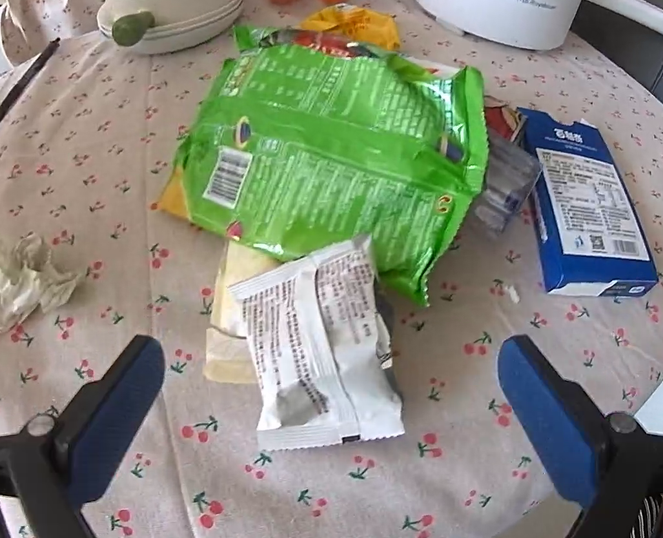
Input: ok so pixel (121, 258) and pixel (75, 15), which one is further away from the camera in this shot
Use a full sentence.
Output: Out of pixel (121, 258) and pixel (75, 15), the one further from the camera is pixel (75, 15).
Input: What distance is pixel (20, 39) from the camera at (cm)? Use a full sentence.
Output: From the lens, pixel (20, 39) is about 36.6 cm away.
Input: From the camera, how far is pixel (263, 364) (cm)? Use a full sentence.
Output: The scene depth at pixel (263, 364) is 17.2 cm.
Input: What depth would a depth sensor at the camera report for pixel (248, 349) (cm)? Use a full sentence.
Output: The camera sees pixel (248, 349) at a depth of 19.6 cm.
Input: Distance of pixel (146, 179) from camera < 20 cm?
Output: no
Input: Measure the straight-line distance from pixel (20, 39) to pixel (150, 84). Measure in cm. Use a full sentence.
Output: The real-world distance between pixel (20, 39) and pixel (150, 84) is approximately 31.8 cm.
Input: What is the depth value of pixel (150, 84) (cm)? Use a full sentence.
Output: The z-distance from the camera to pixel (150, 84) is 32.0 cm.
